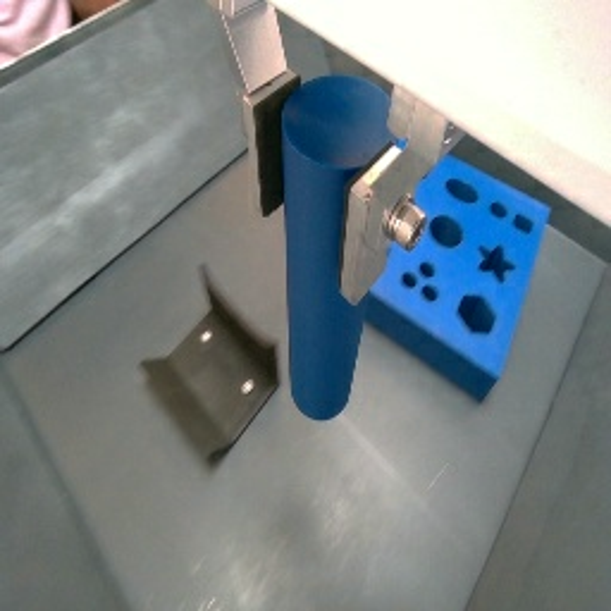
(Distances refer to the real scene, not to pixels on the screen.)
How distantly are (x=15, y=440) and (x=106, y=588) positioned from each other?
0.161m

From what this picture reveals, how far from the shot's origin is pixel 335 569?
36.3 cm

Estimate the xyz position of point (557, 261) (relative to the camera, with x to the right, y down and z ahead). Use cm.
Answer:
(36.7, -4.7, 52.3)

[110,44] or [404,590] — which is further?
[110,44]

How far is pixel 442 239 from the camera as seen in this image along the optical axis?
51.9 centimetres

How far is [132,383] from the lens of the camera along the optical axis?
0.448 metres

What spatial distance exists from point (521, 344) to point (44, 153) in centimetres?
64.3

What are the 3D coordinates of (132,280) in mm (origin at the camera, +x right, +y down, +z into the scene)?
(-230, -26, 513)

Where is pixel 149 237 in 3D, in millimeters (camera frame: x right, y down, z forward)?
(-220, -75, 547)

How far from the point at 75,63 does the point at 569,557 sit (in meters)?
0.699

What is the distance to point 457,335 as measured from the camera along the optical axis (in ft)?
1.364

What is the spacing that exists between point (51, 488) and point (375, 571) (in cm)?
33.8

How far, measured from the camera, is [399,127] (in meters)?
0.098

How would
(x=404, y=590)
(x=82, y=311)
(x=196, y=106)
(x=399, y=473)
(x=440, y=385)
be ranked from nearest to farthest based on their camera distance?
(x=404, y=590) → (x=399, y=473) → (x=440, y=385) → (x=82, y=311) → (x=196, y=106)

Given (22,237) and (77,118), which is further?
(77,118)

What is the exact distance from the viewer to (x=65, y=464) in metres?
0.407

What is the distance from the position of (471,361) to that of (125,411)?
39.5 cm

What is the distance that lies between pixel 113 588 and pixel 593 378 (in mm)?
531

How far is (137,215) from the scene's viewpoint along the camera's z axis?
0.538 m

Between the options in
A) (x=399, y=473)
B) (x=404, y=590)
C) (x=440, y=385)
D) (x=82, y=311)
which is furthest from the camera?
(x=82, y=311)

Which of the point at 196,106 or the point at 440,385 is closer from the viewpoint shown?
the point at 440,385

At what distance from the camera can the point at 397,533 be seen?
14.79 inches

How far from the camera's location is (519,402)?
434 mm
